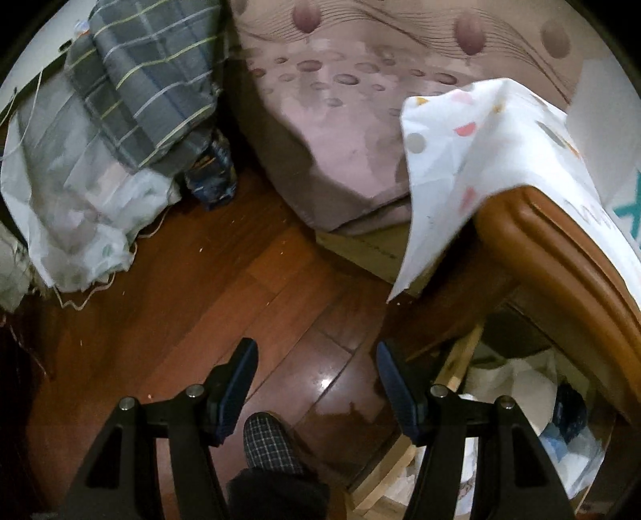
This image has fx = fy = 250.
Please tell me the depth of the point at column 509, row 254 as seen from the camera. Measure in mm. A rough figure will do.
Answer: 76
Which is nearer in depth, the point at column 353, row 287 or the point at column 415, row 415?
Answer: point at column 415, row 415
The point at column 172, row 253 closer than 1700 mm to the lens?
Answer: Yes.
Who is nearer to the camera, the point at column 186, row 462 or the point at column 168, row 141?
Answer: point at column 186, row 462
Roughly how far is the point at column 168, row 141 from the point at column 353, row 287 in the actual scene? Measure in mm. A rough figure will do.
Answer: 599
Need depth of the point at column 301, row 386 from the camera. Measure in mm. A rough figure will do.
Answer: 494
